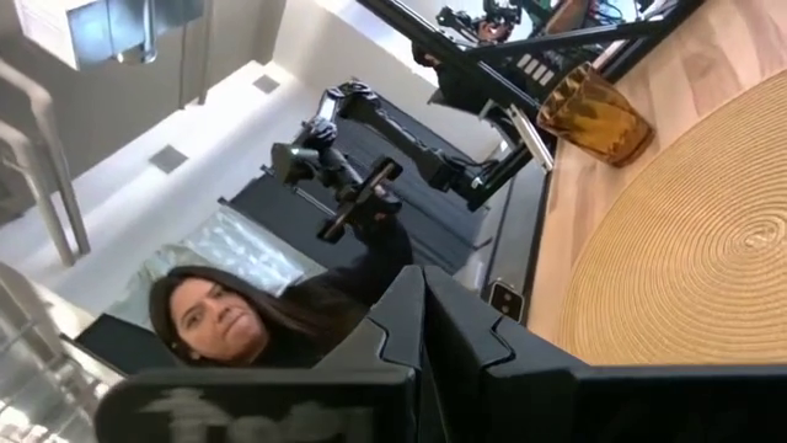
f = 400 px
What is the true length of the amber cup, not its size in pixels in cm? 12.9
